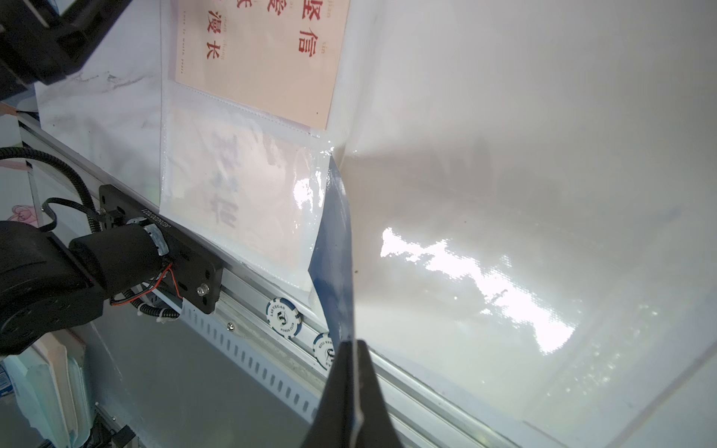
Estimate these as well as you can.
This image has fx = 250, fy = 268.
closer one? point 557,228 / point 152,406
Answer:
point 557,228
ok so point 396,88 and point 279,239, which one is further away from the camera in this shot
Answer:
point 279,239
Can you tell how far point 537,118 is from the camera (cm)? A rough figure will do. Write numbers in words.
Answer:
thirteen centimetres
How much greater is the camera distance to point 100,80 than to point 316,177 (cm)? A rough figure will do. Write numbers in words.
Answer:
nine centimetres
